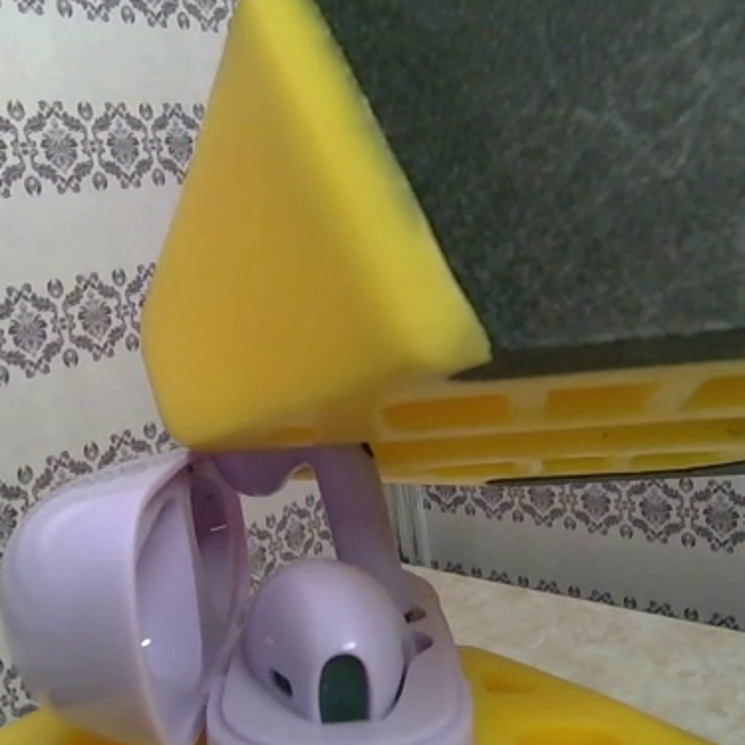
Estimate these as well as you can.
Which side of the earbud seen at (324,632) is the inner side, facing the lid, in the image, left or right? Left.
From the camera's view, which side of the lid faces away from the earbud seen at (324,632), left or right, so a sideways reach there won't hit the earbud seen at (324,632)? Left.
